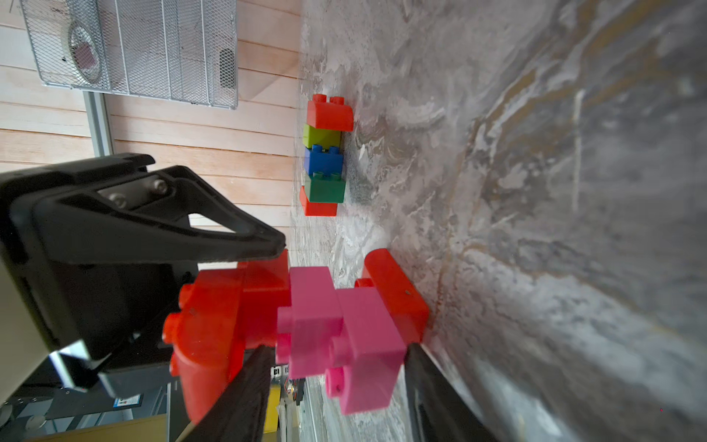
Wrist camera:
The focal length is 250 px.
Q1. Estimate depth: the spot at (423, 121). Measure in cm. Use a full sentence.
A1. From where the picture was taken, the spot at (423, 121) is about 11.4 centimeters away.

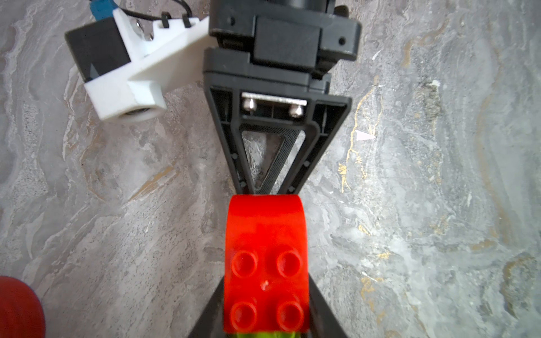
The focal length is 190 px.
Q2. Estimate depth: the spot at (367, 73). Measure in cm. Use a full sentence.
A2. From where the picture was taken, the spot at (367, 73) is about 19.4 centimeters away.

